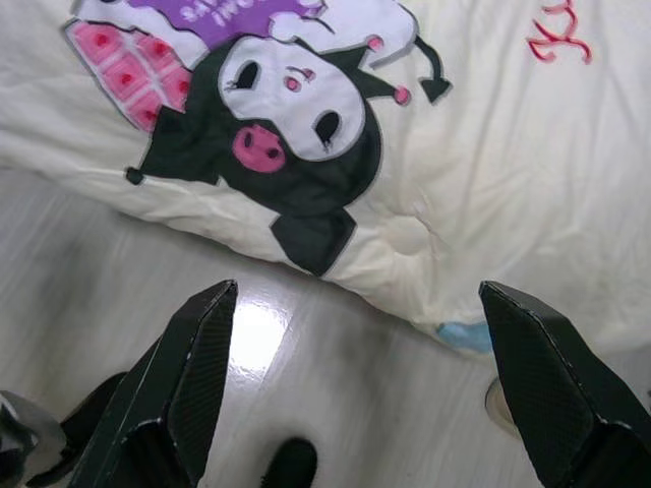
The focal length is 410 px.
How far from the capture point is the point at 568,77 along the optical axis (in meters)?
0.278

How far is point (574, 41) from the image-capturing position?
280 mm

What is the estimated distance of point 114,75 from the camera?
0.310 metres

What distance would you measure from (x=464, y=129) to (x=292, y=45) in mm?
131

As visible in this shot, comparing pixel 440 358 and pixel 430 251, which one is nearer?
pixel 430 251

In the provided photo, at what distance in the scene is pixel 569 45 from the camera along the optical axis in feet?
0.917

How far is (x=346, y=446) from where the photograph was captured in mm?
635

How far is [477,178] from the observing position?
292 mm

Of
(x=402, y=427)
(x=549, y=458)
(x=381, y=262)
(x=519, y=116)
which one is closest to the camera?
(x=549, y=458)

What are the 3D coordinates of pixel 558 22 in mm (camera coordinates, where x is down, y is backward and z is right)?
(-149, -281, 161)

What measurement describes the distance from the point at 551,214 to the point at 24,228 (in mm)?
785

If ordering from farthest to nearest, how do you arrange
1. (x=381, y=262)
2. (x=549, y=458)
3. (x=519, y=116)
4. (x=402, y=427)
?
(x=402, y=427) > (x=381, y=262) > (x=519, y=116) > (x=549, y=458)

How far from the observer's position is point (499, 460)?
0.646 m

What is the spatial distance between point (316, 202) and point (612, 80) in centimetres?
22.2

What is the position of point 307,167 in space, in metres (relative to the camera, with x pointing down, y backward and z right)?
(-0.055, -0.312, -0.013)

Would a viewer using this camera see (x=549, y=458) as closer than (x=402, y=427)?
Yes

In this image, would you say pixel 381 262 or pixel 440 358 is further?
pixel 440 358

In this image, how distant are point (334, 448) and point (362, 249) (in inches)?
16.92

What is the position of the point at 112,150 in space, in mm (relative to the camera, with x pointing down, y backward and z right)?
(-77, -357, -185)

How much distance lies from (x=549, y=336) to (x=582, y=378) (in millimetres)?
11

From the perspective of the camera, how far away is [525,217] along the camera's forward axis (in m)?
0.296

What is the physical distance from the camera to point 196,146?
328 mm

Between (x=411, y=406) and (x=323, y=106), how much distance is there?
0.534 metres
